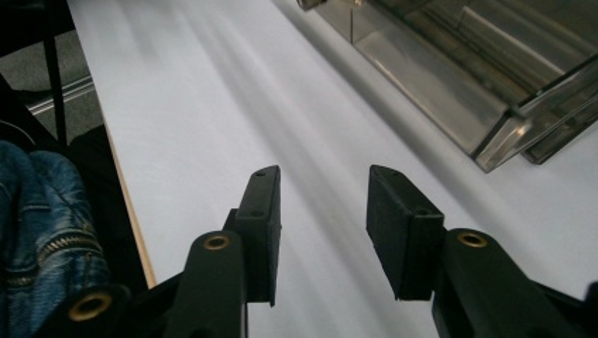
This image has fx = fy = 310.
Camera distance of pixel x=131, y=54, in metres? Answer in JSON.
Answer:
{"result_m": 0.25}
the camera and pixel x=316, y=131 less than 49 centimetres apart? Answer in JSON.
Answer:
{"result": true}
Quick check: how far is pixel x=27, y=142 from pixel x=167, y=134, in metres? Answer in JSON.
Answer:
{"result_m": 0.31}
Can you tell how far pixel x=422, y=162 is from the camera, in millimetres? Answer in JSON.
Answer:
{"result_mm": 181}
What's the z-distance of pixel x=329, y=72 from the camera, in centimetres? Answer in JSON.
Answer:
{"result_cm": 22}
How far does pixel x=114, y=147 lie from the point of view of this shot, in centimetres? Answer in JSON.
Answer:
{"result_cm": 21}
